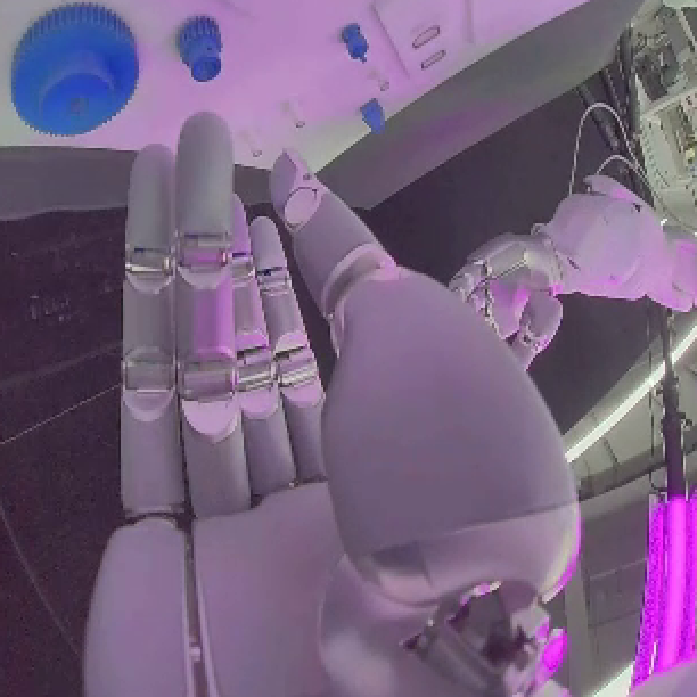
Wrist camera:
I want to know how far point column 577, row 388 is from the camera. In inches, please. Looks like 43.9 in.
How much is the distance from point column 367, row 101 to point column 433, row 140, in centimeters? I'd say 26.3 cm.
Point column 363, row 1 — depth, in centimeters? The depth is 13.5 cm.
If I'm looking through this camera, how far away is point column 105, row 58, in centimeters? Estimated at 7.9 cm.
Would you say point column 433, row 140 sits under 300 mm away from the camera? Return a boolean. false
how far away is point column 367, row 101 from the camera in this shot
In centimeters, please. That's 25.7 cm.
